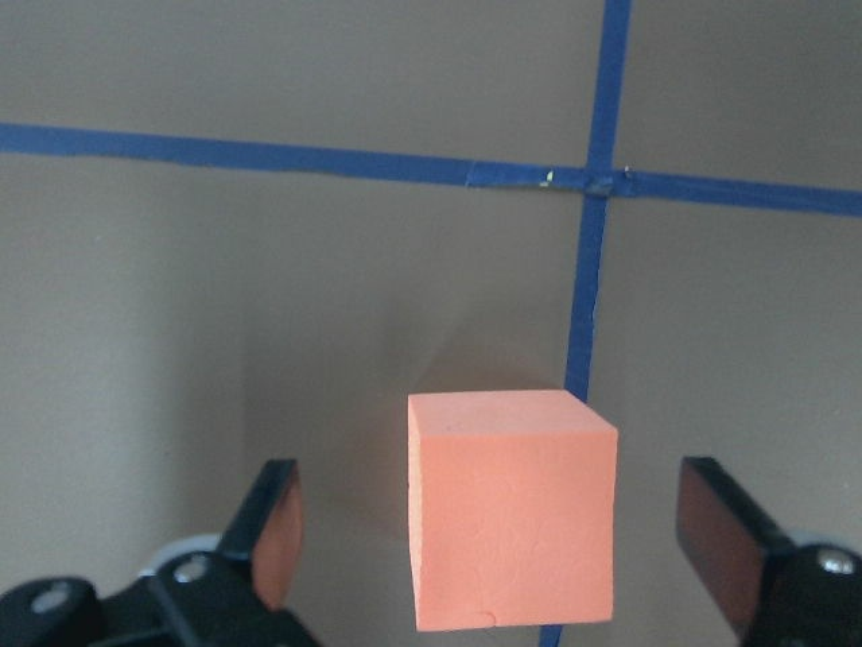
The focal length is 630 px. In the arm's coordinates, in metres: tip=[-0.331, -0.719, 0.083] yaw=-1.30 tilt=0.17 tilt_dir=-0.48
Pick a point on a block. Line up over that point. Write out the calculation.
Block: at (513, 468)
Going straight down, the gripper lands at: (474, 447)
Offset right in the image ≈ 0.011 m
Offset up in the image ≈ -0.006 m
Image right, in the arm's axes = (cos(yaw), sin(yaw)) = (cos(-1.30), sin(-1.30)) = (0.267, -0.964)
Image up, in the arm's axes = (-sin(yaw), cos(yaw)) = (0.964, 0.267)
Move = offset right × image right + offset up × image up = 0.011 × (0.267, -0.964) + (-0.006) × (0.964, 0.267) = (-0.003, -0.012) m
Goal = tip + move = (-0.331, -0.719) + (-0.003, -0.012) = (-0.334, -0.731) m
Length of the move = √((-0.003)² + (-0.012)²) = 0.012 m
Lined up already (within 0.02 m)? 0.012 < 0.02, so yes
